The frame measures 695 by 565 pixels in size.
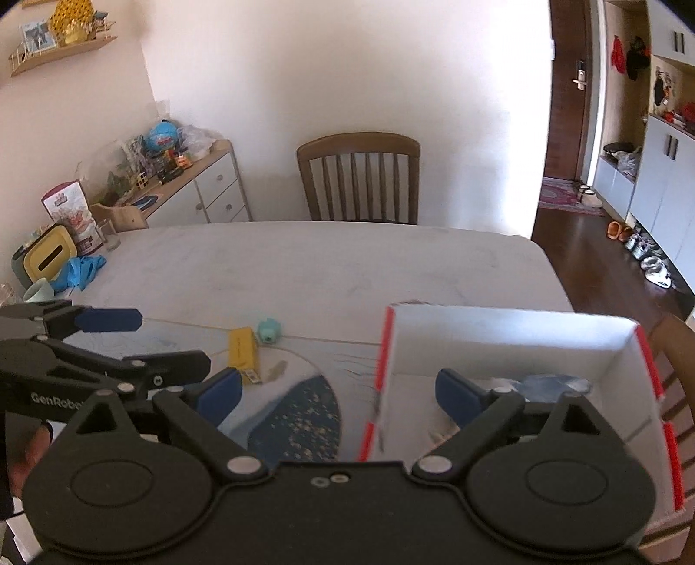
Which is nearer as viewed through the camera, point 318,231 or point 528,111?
point 318,231

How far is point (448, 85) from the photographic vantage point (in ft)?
3.029

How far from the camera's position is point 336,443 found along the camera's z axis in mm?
315

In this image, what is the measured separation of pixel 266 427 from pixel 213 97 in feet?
4.266

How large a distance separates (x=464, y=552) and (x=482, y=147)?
129.3 cm

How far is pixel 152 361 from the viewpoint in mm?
143

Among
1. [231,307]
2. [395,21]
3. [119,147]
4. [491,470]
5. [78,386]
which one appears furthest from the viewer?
[119,147]

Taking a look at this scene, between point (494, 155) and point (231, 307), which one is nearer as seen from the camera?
point (231, 307)

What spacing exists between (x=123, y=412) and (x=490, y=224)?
56.23 inches

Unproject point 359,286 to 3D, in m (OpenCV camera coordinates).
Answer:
(0.026, -0.016, 0.497)

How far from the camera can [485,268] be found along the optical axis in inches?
19.48

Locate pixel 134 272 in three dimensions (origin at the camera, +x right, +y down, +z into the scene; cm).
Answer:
(-46.8, -5.4, 62.1)

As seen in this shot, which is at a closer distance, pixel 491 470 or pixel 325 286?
pixel 491 470

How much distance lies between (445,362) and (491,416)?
0.904ft

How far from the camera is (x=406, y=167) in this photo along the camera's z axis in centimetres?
111.6

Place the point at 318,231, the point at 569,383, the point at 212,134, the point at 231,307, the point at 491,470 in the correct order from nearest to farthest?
the point at 491,470 < the point at 569,383 < the point at 231,307 < the point at 318,231 < the point at 212,134

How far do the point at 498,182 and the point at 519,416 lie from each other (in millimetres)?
1304

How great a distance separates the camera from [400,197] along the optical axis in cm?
120.5

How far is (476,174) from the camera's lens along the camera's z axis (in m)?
1.133

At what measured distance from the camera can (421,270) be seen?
50.8 centimetres

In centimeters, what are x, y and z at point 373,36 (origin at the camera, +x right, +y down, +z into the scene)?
(11.0, -89.7, 84.4)

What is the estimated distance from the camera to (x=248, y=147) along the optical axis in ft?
4.010

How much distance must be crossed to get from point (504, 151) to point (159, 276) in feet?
3.985
